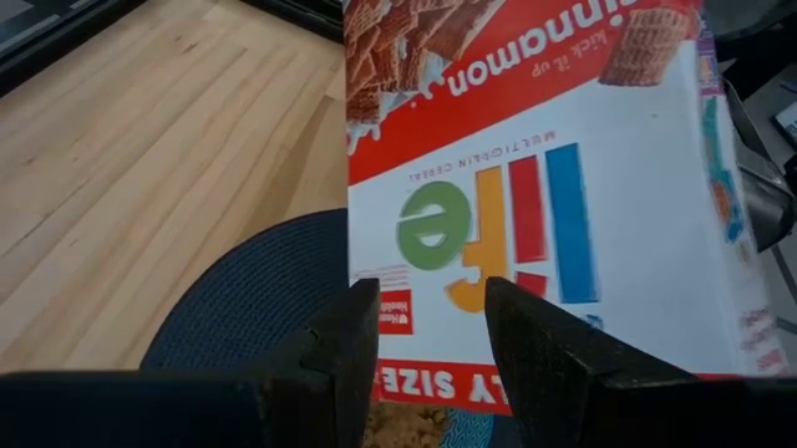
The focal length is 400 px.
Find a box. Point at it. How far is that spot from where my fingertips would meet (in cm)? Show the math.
Where the fingertips would meet: pixel (438, 298), depth ≈ 11.0 cm
Box: pixel (543, 176), depth ≈ 18.6 cm
Forward = object depth - fingertip depth = 18.6 - 11.0 = 7.6 cm
Right of the fingertips ≈ 5.6 cm
Down from the fingertips ≈ -4.3 cm
Straight-line distance = √(forward² + right² + down²) = √(7.6² + 5.6² + (-4.3)²) = 10.4 cm
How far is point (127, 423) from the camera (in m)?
0.035
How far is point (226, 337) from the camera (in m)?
0.313
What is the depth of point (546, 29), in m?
0.190
